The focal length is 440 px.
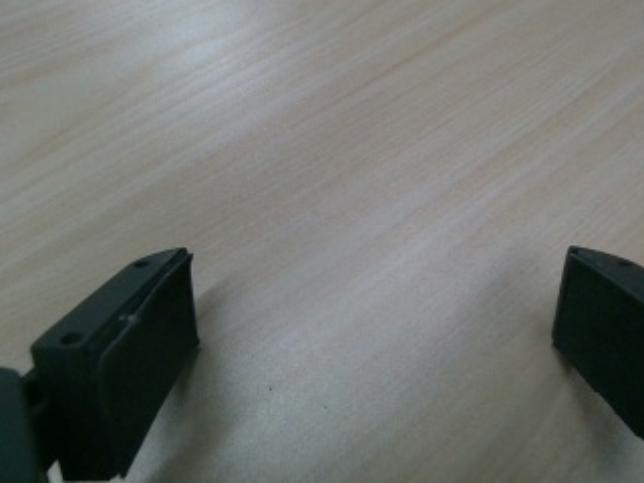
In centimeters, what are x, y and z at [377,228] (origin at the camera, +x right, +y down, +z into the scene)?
(1.5, -0.4, 12.0)

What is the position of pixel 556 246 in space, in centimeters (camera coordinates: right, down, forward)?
(6.4, 0.1, 11.7)

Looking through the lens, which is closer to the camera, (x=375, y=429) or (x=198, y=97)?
(x=375, y=429)

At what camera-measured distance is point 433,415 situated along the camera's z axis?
98mm

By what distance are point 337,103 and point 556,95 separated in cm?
7.3

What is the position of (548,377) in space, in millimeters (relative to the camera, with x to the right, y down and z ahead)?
(54, 32, 102)

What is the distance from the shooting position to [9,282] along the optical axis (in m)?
0.113

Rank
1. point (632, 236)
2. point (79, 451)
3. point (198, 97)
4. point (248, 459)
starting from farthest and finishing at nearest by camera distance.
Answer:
point (198, 97) > point (632, 236) > point (248, 459) > point (79, 451)

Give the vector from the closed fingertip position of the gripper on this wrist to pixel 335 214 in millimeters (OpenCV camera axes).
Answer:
(-9, -15, 9)

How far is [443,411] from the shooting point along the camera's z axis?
0.098 meters

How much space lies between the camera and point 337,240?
119 millimetres

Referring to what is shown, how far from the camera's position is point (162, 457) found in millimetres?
94

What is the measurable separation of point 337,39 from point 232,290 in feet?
0.325

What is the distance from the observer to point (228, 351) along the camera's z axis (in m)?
0.105

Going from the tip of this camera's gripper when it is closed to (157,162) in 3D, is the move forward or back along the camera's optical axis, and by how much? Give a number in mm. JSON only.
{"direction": "forward", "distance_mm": 18}

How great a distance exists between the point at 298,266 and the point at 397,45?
0.091 metres

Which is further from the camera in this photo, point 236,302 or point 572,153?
point 572,153

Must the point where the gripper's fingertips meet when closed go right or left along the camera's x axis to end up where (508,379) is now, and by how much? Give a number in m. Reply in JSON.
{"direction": "right", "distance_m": 0.032}

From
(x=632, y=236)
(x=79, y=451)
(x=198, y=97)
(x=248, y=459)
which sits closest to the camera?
(x=79, y=451)

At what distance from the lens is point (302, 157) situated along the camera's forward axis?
131mm

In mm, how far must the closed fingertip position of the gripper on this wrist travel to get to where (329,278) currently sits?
11

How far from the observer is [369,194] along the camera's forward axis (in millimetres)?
125

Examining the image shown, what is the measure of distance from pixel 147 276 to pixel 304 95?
88 mm

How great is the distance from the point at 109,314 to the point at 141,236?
0.186ft

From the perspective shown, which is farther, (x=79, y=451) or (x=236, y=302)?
(x=236, y=302)

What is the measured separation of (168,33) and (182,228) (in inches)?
3.22

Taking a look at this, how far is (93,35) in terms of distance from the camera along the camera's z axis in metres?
0.157
